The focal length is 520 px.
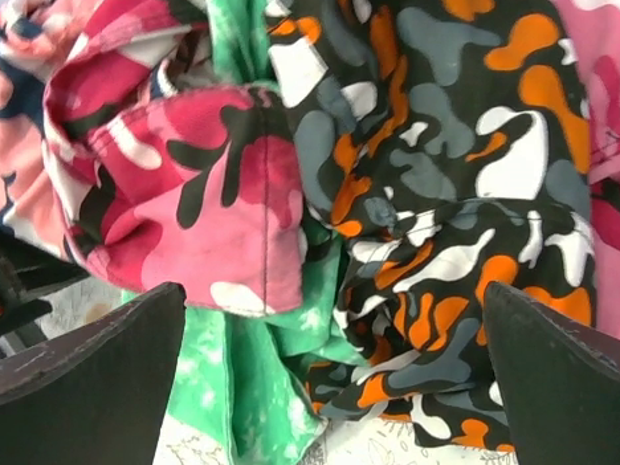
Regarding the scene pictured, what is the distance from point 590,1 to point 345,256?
0.228m

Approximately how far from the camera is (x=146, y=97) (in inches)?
14.43

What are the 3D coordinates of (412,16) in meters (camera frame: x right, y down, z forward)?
(0.052, -0.109, 0.259)

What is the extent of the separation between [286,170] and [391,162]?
6.4cm

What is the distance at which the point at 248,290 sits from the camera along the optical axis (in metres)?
0.312

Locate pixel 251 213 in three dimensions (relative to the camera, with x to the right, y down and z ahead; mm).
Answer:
(-34, -11, 304)

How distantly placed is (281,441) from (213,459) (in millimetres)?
78

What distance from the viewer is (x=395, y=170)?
0.963 feet

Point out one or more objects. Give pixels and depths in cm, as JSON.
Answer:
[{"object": "camouflage cloth", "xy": [441, 171], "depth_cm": 26.8}]

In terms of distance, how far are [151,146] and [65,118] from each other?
7.0cm

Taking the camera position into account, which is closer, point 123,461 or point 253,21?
point 123,461

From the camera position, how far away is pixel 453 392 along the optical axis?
0.942 ft

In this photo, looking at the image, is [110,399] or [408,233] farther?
[408,233]

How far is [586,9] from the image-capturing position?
318 millimetres

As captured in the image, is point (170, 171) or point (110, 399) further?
point (170, 171)

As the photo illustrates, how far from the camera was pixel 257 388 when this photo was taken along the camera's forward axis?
1.352 ft

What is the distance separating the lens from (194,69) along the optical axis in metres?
0.390

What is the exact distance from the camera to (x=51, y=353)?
0.095m
